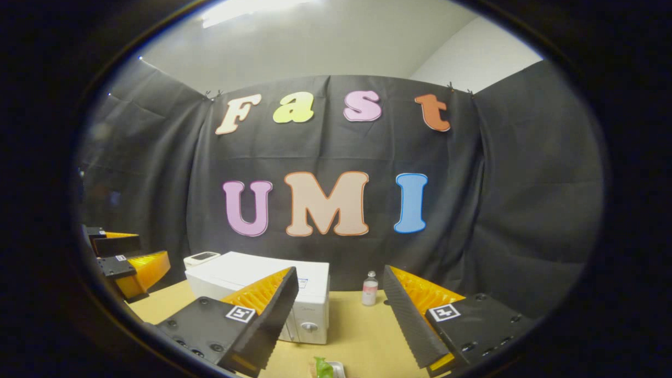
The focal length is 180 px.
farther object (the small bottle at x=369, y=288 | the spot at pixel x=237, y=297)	small bottle at x=369, y=288
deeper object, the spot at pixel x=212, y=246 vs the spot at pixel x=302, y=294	spot at pixel x=212, y=246
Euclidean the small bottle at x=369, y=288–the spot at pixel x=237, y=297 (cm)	66.7
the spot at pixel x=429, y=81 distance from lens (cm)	123.2
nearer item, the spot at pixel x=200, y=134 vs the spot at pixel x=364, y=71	spot at pixel x=200, y=134
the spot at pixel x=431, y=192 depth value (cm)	73.9
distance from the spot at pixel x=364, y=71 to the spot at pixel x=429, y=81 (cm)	76.5
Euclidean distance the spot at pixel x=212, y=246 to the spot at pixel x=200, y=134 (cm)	81.2
